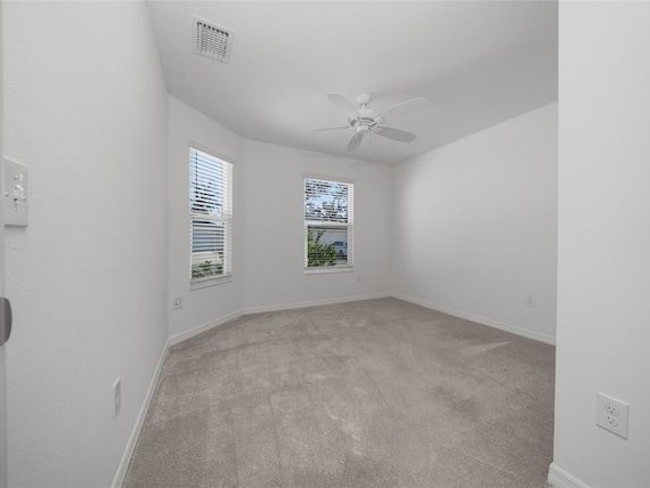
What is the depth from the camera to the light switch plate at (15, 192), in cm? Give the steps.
Edges: (16, 161), (15, 227)
Physical size parallel to the image plane ~ 14.9 cm
Size in the image = sqrt((16 - 15)**2 + (227 - 161)**2) = 66 px
Focal length ~ 270 px
Distance from the camera = focal length * physical size / size in the image = 270 * 14.9 / 66 = 61.0 cm
